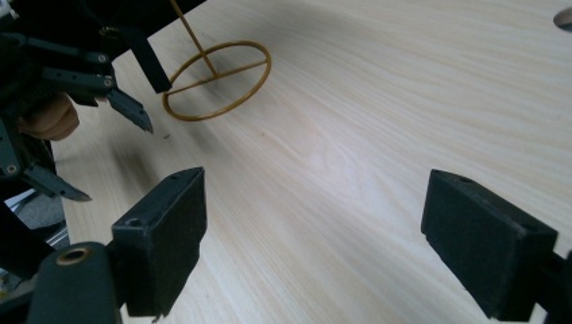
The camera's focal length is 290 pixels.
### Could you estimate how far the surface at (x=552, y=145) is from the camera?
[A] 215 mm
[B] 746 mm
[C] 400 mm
[A] 215 mm

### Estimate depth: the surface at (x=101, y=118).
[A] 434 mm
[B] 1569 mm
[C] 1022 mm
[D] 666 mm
[A] 434 mm

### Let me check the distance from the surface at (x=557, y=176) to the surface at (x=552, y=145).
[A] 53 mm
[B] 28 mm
[B] 28 mm

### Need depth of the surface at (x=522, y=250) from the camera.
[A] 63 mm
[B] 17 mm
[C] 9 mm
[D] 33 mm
[A] 63 mm

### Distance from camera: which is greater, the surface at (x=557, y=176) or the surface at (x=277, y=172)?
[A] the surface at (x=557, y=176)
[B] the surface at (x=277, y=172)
[B] the surface at (x=277, y=172)

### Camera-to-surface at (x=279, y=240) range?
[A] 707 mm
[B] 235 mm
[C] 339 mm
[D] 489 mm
[B] 235 mm

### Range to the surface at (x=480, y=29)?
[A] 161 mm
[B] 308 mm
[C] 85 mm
[B] 308 mm

